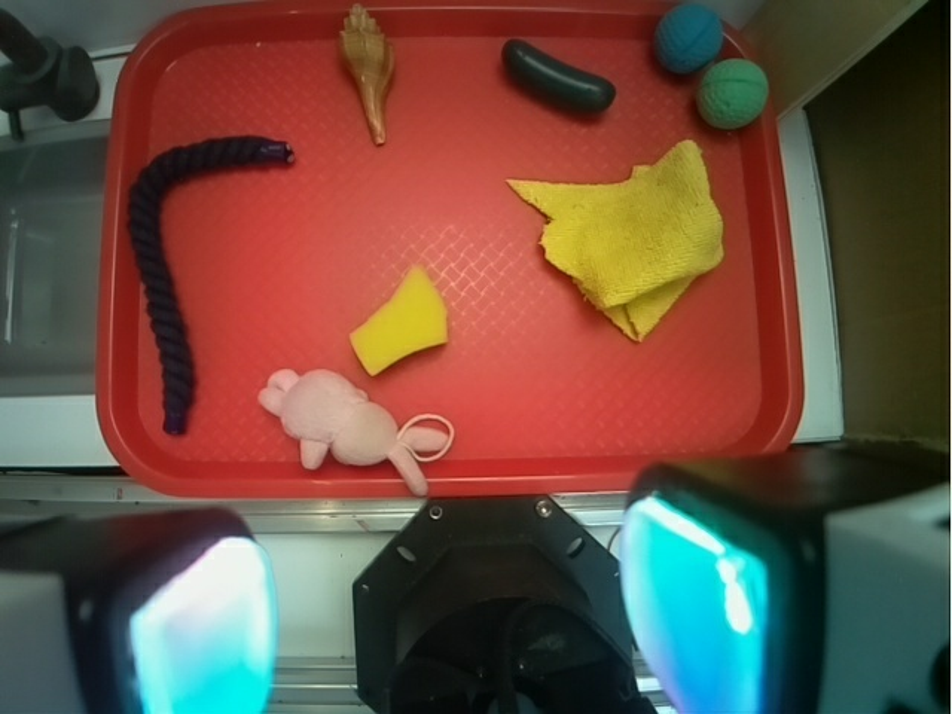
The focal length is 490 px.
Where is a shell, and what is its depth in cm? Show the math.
Pixel: (368, 67)
Endpoints: (354, 80), (393, 66)
Apparent size = sqrt((393 - 354)^2 + (80 - 66)^2) = 41 px
Actual size: about 2.5 cm
Distance = focal length * actual size / apparent size = 490 * 2.5 / 41 = 29.9 cm
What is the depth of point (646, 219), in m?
0.28
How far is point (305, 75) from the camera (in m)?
0.30
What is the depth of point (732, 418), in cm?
29.6
